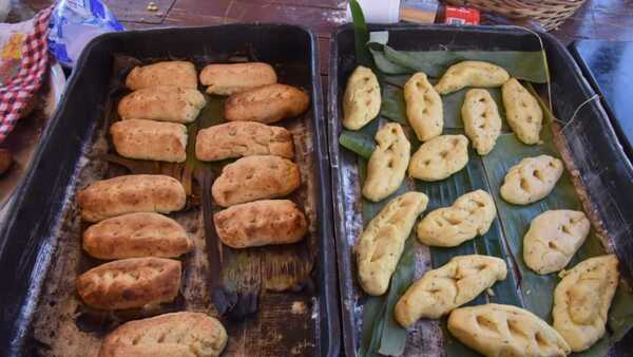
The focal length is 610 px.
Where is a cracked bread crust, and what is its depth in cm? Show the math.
Position in the image: (131, 196)
Endpoints: (77, 201), (184, 190)
Size in the image = √((184 − 77)² + (201 − 190)²) = 108 px
True size ≈ 12.6 cm
Distance from the camera = focal length × true size ÷ size in the image = 610 × 12.6 ÷ 108 = 71.2 cm
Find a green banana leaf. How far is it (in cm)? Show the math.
Position in the image: (449, 58)
Endpoints: (373, 58), (544, 67)
Size in the image = √((544 − 373)² + (67 − 58)²) = 171 px
True size ≈ 24.4 cm
Distance from the camera = focal length × true size ÷ size in the image = 610 × 24.4 ÷ 171 = 87.0 cm
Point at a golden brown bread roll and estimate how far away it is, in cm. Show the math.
Position in the image: (136, 237)
Endpoints: (83, 238), (188, 237)
Size in the image = √((188 − 83)² + (238 − 237)²) = 105 px
True size ≈ 11.8 cm
Distance from the camera = focal length × true size ÷ size in the image = 610 × 11.8 ÷ 105 = 68.6 cm
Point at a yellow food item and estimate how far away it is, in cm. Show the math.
Position in the image: (448, 287)
Endpoints: (394, 315), (502, 260)
Size in the image = √((502 − 394)² + (315 − 260)²) = 121 px
True size ≈ 12.9 cm
Distance from the camera = focal length × true size ÷ size in the image = 610 × 12.9 ÷ 121 = 65.0 cm
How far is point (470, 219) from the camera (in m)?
0.70
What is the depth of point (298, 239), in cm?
70.2
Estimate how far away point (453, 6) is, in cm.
93.8
